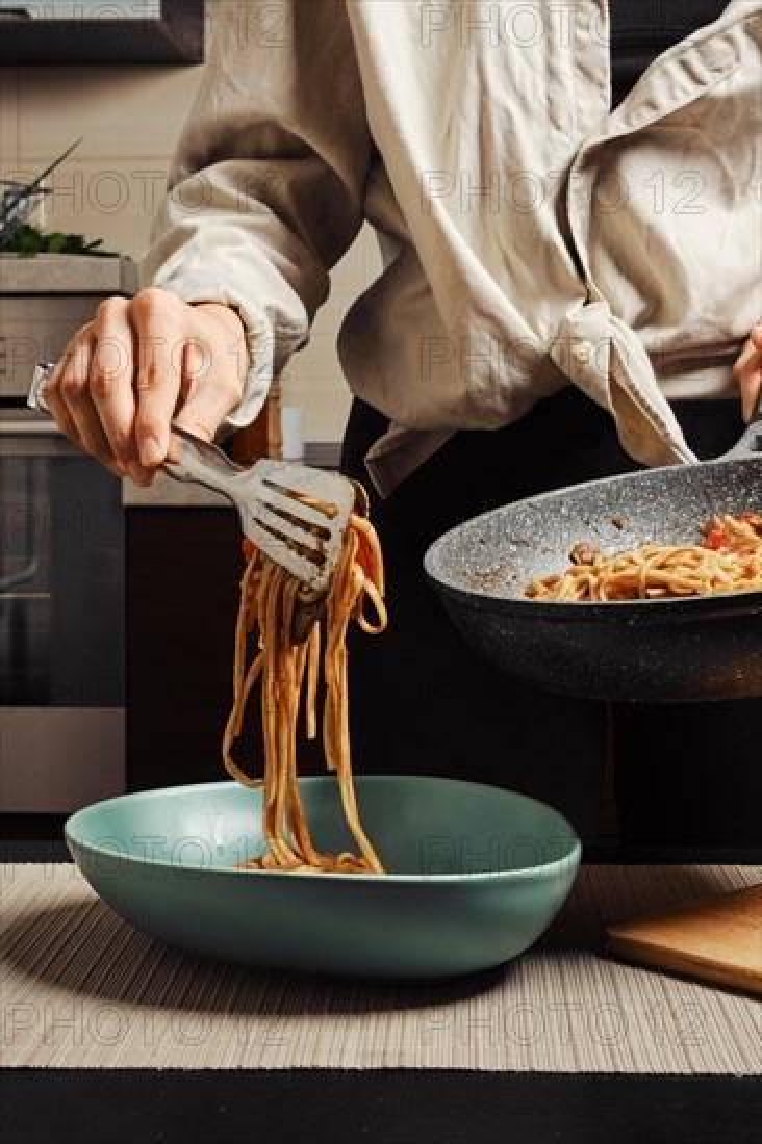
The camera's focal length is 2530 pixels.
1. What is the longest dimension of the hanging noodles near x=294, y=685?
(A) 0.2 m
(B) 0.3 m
A
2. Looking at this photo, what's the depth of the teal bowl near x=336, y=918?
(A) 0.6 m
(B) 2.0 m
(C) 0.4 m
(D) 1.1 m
D
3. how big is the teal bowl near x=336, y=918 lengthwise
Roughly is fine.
0.2 m
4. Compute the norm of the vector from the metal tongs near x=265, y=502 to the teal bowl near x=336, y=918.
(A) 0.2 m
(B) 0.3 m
A
